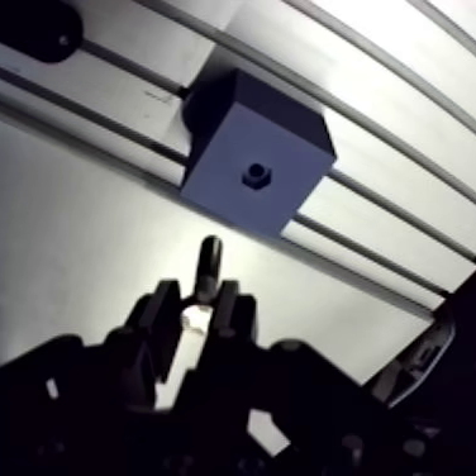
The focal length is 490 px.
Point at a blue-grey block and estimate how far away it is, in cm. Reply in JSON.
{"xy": [262, 156], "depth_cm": 29.5}
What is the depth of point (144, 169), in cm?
37.4
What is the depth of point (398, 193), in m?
0.40
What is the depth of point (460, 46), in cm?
32.1
